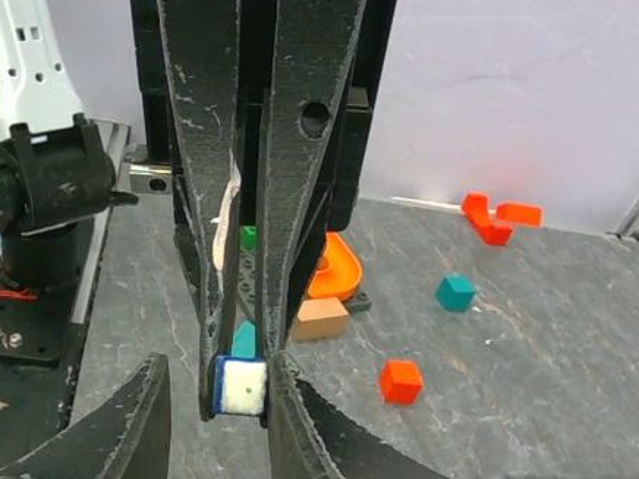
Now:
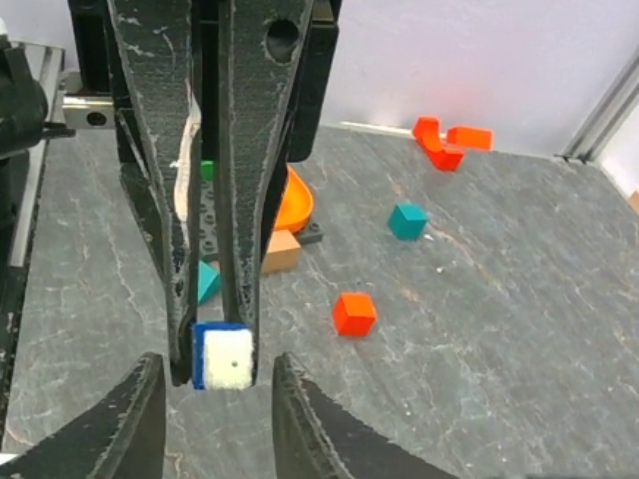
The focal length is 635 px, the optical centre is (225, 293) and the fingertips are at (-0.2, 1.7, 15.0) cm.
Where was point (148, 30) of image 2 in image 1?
[200, 107]
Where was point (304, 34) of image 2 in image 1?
[334, 115]
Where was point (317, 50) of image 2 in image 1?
[353, 131]
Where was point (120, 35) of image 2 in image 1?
[177, 111]
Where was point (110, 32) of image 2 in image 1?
[170, 109]
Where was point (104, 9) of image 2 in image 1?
[166, 90]
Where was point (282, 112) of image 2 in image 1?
[312, 180]
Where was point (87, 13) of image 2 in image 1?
[154, 94]
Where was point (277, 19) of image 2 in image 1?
[311, 102]
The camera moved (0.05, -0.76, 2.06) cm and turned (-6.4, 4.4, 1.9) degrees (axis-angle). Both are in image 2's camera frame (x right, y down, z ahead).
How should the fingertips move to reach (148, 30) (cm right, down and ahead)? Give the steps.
Match in image 1: (200, 107)
Lens distortion: small
With the camera's turn undone = (200, 107) rotated by (6.4, -4.4, -1.9) degrees = (141, 27)
Parallax in x = 141 - 148 = -7 px, too small to triangulate
Depth by eye: about 13.6 cm
Right of the camera = (x - centre x) * depth / focal length = (148 - 225) * 13.6 / 635 = -1.6 cm
Down from the camera = (y - centre y) * depth / focal length = (30 - 293) * 13.6 / 635 = -5.6 cm
Offset = (right, down, depth) - fingertips = (-1.6, -5.6, 13.6) - (-0.2, 1.7, 15.0) = (-1.4, -7.3, -1.4) cm
Between the fingers? no
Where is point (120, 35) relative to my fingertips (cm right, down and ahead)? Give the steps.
Match in image 1: (177, 111)
Lens distortion: small
With the camera's turn undone = (177, 111) rotated by (6.4, -4.4, -1.9) degrees = (117, 32)
Parallax in x = 117 - 120 = -3 px, too small to triangulate
Depth by eye: about 13.7 cm
Right of the camera = (x - centre x) * depth / focal length = (120 - 225) * 13.7 / 635 = -2.3 cm
Down from the camera = (y - centre y) * depth / focal length = (35 - 293) * 13.7 / 635 = -5.6 cm
Offset = (right, down, depth) - fingertips = (-2.3, -5.6, 13.7) - (-0.2, 1.7, 15.0) = (-2.1, -7.3, -1.3) cm
Between the fingers? no
